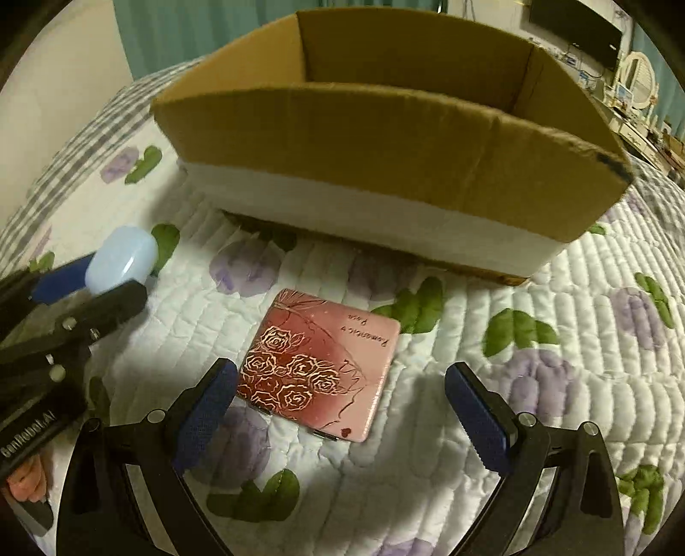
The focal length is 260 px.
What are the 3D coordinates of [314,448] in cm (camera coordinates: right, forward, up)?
(-1.4, 11.0, -7.7)

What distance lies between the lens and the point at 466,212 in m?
0.094

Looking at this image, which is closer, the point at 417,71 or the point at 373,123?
the point at 373,123

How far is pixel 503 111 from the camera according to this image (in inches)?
6.94

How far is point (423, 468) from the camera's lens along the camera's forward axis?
0.097 m

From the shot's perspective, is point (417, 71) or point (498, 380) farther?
point (417, 71)

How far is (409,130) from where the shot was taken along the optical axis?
0.226ft

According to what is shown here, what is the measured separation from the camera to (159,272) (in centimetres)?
15.0

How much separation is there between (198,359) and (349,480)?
0.328 feet

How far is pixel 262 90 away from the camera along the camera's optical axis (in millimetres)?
66

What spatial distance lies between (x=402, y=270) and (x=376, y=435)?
9.2 centimetres

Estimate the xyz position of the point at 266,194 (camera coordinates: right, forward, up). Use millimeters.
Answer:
(-38, 125, 47)

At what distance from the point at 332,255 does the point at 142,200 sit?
17.7cm

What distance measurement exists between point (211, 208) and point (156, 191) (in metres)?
0.065

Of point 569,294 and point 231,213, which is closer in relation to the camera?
point 569,294

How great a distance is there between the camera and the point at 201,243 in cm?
16.5

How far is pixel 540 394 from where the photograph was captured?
87 mm

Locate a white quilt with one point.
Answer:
(599, 385)
